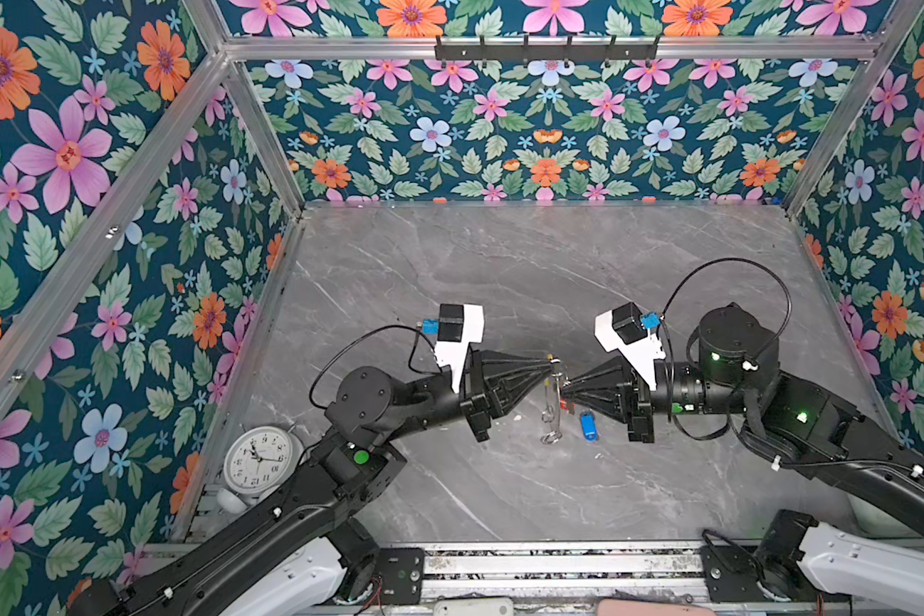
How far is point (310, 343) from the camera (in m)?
1.006
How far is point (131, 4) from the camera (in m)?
0.757
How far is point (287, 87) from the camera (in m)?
1.032
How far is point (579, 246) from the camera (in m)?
1.155
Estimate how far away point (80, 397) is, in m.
0.683
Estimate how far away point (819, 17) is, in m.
0.923
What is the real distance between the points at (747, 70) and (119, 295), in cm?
112.5
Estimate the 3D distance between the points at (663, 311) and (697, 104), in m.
0.688
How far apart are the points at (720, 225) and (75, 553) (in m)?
1.242
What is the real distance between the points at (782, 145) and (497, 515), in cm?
95.2
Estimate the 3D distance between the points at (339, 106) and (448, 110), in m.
0.220
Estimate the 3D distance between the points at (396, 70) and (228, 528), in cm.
80.0
